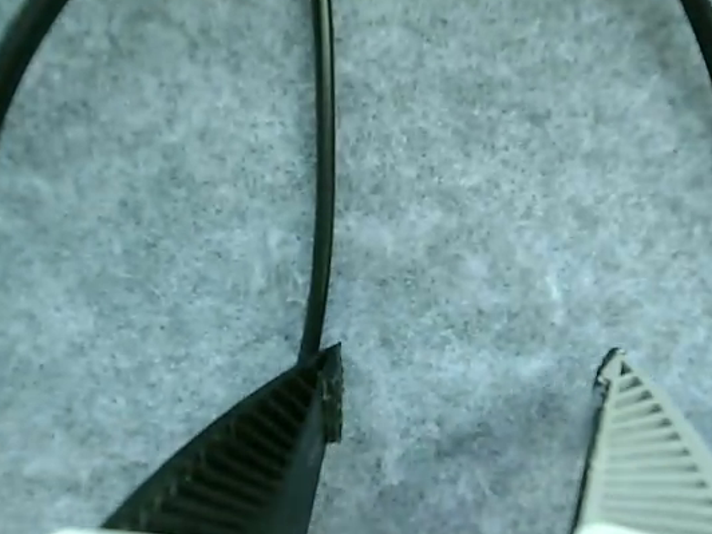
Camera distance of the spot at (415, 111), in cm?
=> 11.7 cm.
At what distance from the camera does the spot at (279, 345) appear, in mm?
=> The depth is 121 mm.
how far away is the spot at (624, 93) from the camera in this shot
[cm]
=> Depth: 11.9 cm.
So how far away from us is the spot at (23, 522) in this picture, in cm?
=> It's roughly 12.2 cm from the lens.
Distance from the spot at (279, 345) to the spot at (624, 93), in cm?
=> The distance is about 8.5 cm.
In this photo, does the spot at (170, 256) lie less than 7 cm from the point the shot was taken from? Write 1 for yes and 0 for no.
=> 0
